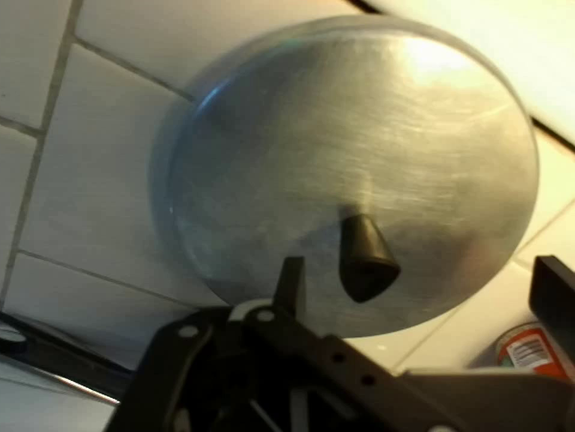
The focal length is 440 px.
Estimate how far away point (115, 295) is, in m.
0.232
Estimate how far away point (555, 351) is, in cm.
24.9
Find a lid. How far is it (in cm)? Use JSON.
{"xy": [336, 150], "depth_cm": 16.1}
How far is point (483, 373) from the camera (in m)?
0.097
